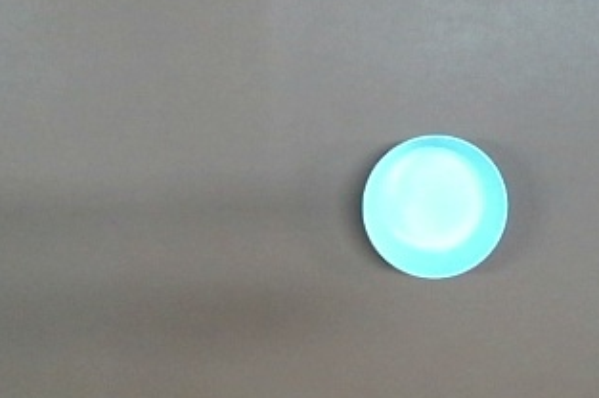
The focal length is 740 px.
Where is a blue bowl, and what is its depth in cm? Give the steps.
Position in the image: (433, 194)
Opposite edges: (362, 207), (506, 207)
Span in pixels = 506 - 362 = 144 px
Physical span ≈ 12.0 cm
Depth = focal length * physical span / span in pixels = 740 * 12.0 / 144 = 61.7 cm
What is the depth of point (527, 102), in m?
0.64
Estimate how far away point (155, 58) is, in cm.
63.3
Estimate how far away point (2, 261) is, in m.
0.66
